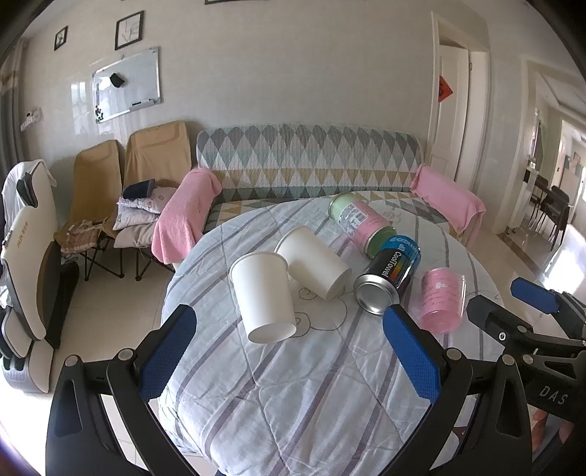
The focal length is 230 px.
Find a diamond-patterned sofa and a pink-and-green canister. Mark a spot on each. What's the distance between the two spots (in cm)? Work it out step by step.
Diamond-patterned sofa: pixel (311, 161), depth ≈ 132.2 cm
Pink-and-green canister: pixel (361, 223), depth ≈ 34.1 cm
Gap across the image ≈ 46.1 cm
Depth gap = 132.2 − 34.1 = 98.1 cm
Total distance = √(gap across the image² + depth gap²) = √(46.1² + 98.1²) = 108.4 cm
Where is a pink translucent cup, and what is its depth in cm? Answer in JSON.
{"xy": [441, 298], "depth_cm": 21.3}
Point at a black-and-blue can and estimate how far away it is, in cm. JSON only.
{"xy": [388, 275], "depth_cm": 23.9}
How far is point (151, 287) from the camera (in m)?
1.212
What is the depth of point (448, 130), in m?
1.928
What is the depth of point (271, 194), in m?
1.359
